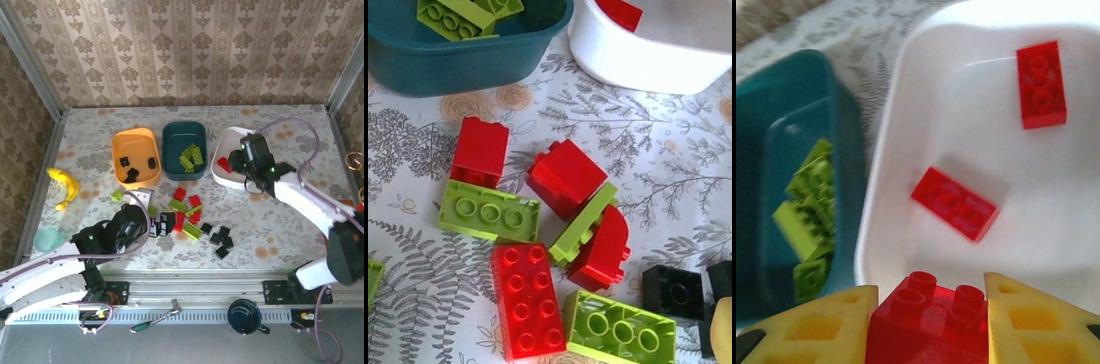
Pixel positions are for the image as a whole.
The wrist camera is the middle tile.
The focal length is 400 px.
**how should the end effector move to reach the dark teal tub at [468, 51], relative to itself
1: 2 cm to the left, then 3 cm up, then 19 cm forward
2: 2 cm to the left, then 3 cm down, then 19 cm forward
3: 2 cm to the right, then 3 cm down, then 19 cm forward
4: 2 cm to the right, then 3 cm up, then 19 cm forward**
1

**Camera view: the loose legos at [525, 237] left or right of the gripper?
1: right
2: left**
1

